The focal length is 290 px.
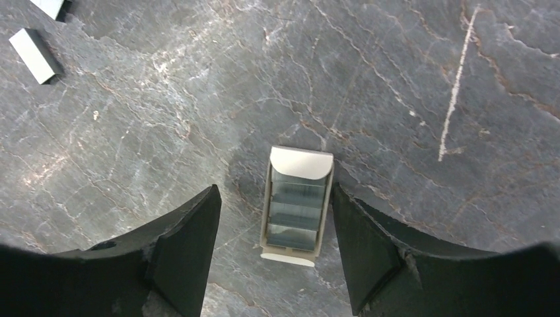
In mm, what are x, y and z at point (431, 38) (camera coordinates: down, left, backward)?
(-54, -68, -127)

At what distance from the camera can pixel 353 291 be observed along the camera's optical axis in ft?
0.350

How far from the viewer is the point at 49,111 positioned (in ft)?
0.540

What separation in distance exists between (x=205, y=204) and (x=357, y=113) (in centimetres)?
8.4

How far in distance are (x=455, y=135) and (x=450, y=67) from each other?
32 millimetres

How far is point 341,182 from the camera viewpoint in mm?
151

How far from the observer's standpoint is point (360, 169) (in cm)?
14.8

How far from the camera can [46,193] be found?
0.181m

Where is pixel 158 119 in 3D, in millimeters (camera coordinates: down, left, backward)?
(-22, 66, -156)

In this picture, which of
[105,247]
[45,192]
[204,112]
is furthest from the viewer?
[45,192]

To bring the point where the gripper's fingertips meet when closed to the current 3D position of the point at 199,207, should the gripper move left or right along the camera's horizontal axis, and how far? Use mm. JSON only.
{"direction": "left", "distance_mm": 29}

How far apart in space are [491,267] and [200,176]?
0.142 meters

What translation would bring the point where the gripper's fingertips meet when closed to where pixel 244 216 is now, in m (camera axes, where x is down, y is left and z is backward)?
(0.016, 0.018, -0.016)

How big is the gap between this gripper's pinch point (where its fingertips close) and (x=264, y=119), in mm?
38

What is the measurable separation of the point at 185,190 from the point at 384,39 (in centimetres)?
13.1

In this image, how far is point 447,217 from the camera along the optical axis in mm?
148

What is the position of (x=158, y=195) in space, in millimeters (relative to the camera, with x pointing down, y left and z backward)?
(22, 71, -169)

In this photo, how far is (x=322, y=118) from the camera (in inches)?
5.64

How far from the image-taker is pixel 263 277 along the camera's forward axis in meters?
0.175

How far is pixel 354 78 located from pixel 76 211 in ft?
0.611

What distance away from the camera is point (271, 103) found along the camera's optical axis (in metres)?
0.145

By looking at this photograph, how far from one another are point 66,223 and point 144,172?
7.3 cm

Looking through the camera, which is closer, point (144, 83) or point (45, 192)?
point (144, 83)

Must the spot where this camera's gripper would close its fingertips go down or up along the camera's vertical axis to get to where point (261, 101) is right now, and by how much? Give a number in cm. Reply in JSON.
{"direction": "up", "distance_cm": 4.6}

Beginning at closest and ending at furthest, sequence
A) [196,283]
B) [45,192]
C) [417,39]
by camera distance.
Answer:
[196,283] < [417,39] < [45,192]

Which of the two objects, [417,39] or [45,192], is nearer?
[417,39]

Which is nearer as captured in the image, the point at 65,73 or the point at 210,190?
the point at 210,190
